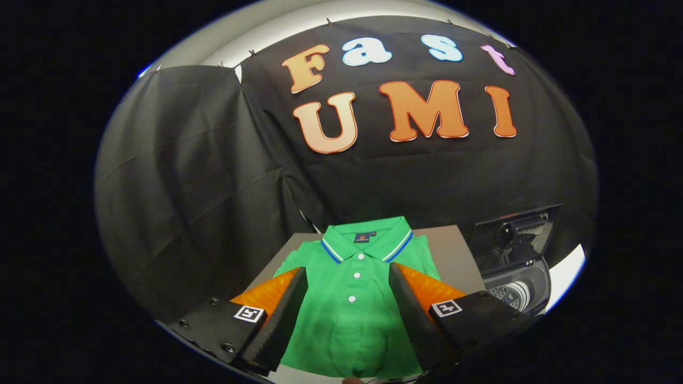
Between the grey table @ (447, 250) and the spot at (435, 201), which is nearer the lens?
Answer:
the grey table @ (447, 250)
What's the depth of the spot at (468, 303) in this frame?
Answer:
5.9 cm
If you measured from the camera, would the spot at (251, 160) or the spot at (212, 185) be closer?
Answer:
the spot at (212, 185)
How much distance separates the camera from the spot at (365, 84)?
Answer:
63.2 cm
what depth is the spot at (419, 259) at
Answer:
25.0 cm
Compute the norm of the vector from the grey table @ (447, 250) to the spot at (468, 303).
Answer:
24.8 cm
At what distance from the camera does the spot at (368, 261) appear?
Answer:
26.2 cm
